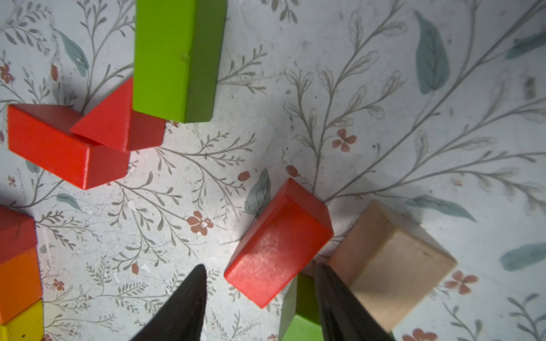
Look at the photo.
Operator: up or down in the picture so the gripper points at the red block at pixel (x=122, y=128)
Robot: up
Operator: Vertical misalignment, gripper frame, to the lime-green long wooden brick at pixel (x=179, y=26): how much and which way in m? A rough figure will do. Just the number. Positive means up.
Robot: +0.10
Operator: Measured only along the gripper's pointing direction, how far away from the fingertips is the lime-green long wooden brick at pixel (x=179, y=26) in m? A rough figure will do. Just the number.
Robot: 0.04
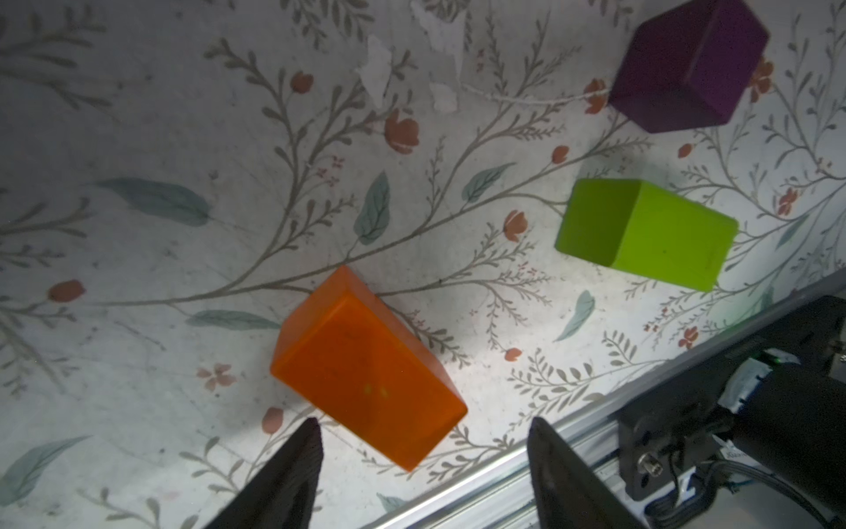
Operator: up or down in the picture so the gripper points at the green block at pixel (x=636, y=228)
Robot: up
Operator: Measured only along the gripper's pointing direction, how far away from the fingertips is the green block at pixel (x=636, y=228) in m? A rough figure will do. Just the number.
Robot: 0.04
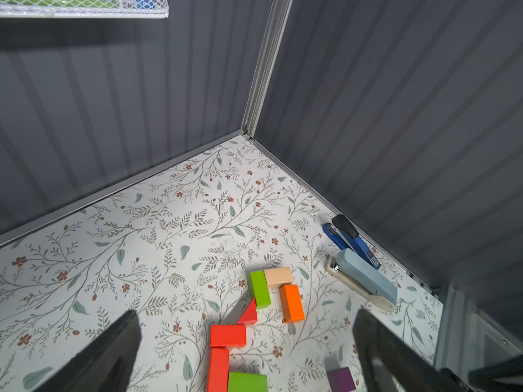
Operator: Measured only along the gripper's pointing direction, how far away from the fingertips is the orange brick at pixel (x=290, y=296) in m? A rough figure will do. Just the number.
Robot: 0.24
